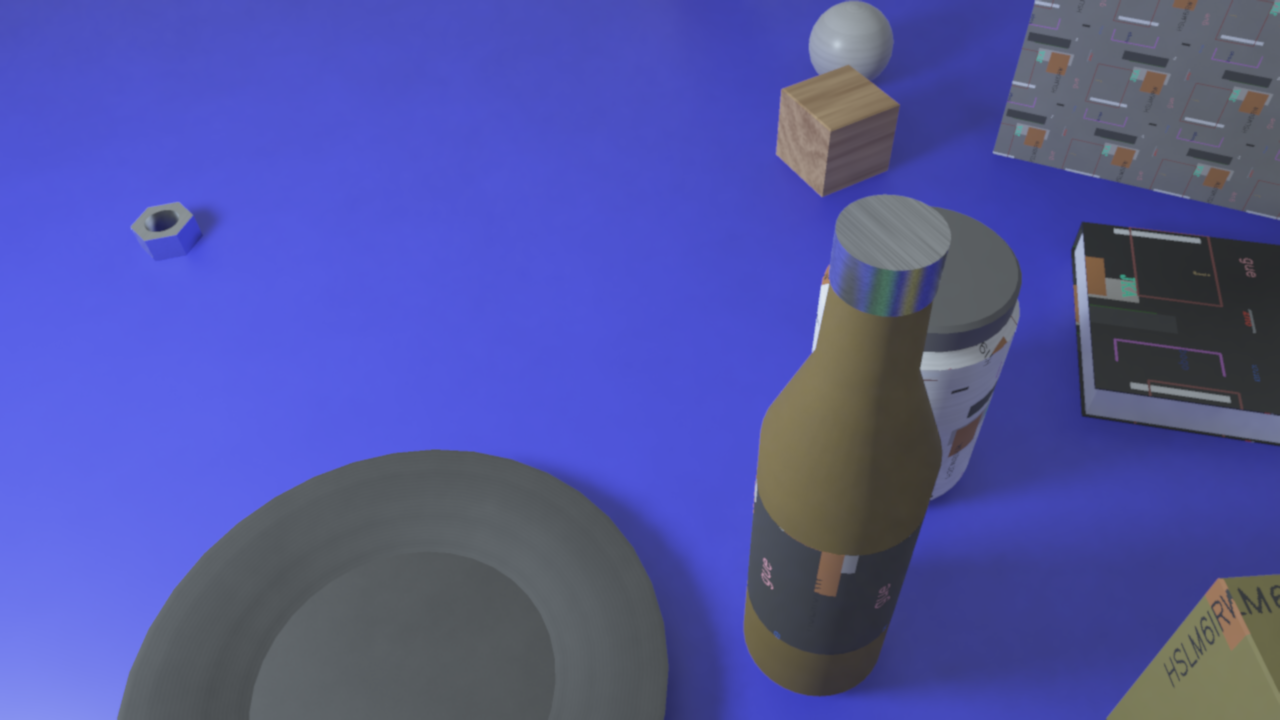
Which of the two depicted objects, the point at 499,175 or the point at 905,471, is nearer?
the point at 905,471

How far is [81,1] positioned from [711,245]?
59.4 cm

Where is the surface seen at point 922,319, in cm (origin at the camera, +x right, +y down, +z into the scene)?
(7.7, -1.1, 27.6)

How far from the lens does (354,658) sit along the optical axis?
434 millimetres

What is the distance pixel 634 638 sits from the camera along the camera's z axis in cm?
42.3

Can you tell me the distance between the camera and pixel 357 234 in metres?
0.62

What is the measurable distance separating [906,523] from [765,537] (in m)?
0.05

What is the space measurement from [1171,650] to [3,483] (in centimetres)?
52.3

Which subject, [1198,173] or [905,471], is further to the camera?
[1198,173]

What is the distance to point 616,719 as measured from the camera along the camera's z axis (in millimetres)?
403

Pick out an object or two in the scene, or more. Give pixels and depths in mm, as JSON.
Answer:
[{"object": "cube", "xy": [836, 129], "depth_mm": 593}, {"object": "nut", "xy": [167, 231], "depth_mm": 606}]

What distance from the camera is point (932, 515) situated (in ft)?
1.56

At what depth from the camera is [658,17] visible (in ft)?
2.55

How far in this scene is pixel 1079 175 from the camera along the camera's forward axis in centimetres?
63.5

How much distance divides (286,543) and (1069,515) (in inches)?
14.37

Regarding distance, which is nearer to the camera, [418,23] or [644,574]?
[644,574]

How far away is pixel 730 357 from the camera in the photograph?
0.55 meters

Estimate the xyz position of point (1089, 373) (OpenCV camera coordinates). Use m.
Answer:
(0.230, 0.007, 0.515)
